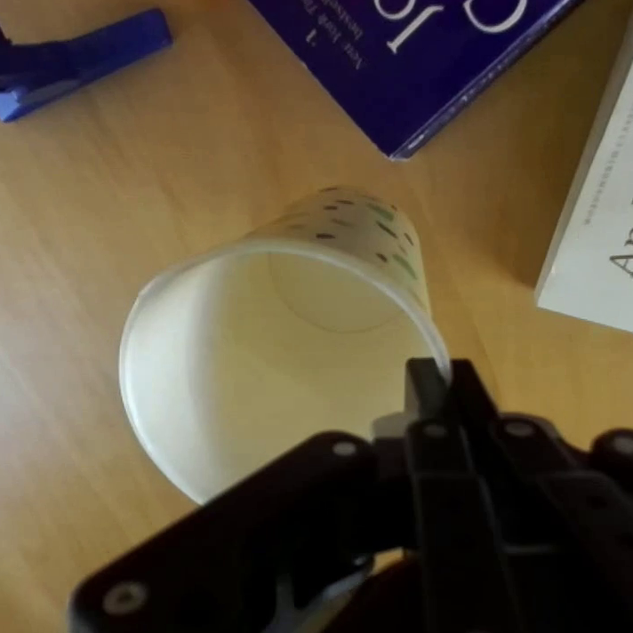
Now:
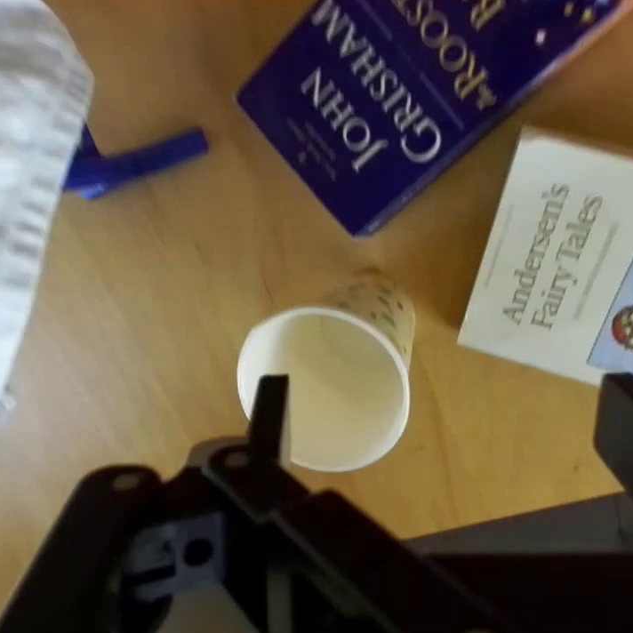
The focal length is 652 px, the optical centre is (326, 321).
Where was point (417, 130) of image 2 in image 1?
out of view
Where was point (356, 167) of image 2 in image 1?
[394, 46]
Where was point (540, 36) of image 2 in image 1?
out of view
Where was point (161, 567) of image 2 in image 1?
on the gripper
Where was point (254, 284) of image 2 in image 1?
[243, 231]
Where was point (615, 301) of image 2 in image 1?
out of view
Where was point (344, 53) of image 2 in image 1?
out of view
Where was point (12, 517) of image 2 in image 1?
out of view
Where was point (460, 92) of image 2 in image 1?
out of view
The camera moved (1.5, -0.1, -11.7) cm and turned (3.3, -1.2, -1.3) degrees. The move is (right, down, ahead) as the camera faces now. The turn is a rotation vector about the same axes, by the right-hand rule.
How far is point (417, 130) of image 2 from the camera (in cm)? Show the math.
In image 1: out of view, so can't triangulate
Depth ≈ 33.8 cm
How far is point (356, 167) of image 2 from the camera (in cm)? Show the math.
In image 1: (394, 46)
Lens distortion: small
Without the rotation = (394, 46) rotated by (-3.3, 1.2, 1.3) degrees = (412, 90)
Disparity in y = 90 - 167 = -77 px
Pixels from centre = 90 - 321 = -231 px
Depth = (focal length × move down - pixels from centre × move ahead) / disparity = (652 × (-0.1) - (-231) × (-11.7)) / (-77) = (-65.2 - 2702.7) / (-77) = -2767.9 / (-77) = 35.9 cm
